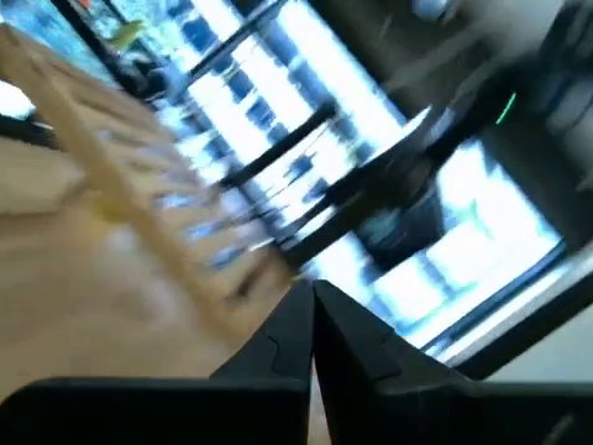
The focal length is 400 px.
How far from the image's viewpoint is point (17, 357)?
28.0 cm

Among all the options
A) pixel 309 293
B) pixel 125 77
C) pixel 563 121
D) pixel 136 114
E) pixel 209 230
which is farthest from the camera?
pixel 563 121

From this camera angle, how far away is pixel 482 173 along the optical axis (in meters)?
3.216

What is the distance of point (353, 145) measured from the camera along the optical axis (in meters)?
3.474

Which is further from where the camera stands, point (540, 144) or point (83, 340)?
point (540, 144)

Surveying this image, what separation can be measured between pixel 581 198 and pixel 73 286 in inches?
146.69

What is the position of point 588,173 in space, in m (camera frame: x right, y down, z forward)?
(2.215, -0.370, 3.161)

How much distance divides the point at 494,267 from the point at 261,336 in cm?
357.7

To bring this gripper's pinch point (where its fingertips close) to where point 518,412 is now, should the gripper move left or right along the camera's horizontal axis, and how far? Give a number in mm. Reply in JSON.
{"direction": "right", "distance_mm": 16}

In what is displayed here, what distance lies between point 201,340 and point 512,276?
326.4cm

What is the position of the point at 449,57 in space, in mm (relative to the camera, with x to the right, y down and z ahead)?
(1253, -1363, 3382)

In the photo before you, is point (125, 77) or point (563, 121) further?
point (563, 121)

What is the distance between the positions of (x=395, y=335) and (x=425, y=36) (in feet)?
12.415

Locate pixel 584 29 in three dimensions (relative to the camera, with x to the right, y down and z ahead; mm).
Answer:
(1634, -1099, 2370)

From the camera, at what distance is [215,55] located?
341.1 centimetres

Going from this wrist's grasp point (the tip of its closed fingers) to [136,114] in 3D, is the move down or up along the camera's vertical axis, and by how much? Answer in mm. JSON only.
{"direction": "up", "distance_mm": 115}

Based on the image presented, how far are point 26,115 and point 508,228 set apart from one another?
3403 millimetres

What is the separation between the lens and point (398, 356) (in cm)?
6.6

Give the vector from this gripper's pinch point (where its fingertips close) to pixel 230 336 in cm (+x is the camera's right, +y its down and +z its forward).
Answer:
(-4.0, 4.2, 10.6)

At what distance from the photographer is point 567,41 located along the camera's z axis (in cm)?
245.7

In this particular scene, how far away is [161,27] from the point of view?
337.4cm

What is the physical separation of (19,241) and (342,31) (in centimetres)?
347.5

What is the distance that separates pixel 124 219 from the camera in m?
0.214

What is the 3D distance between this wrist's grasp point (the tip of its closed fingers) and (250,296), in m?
0.184

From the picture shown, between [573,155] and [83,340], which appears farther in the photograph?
[573,155]

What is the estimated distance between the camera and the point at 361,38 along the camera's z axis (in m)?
3.376

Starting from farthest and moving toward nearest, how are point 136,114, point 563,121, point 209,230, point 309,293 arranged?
point 563,121 > point 136,114 > point 209,230 > point 309,293
